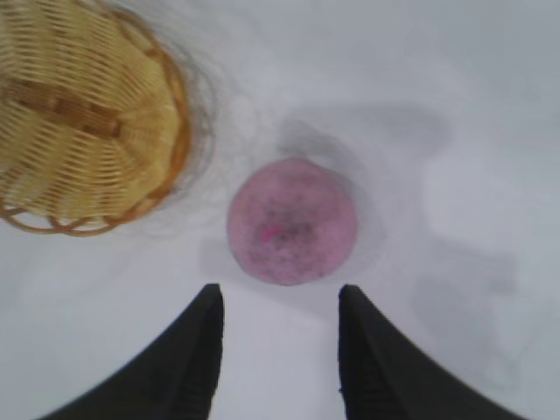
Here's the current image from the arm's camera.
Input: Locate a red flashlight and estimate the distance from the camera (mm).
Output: not in the image
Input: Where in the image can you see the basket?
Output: (84, 122)
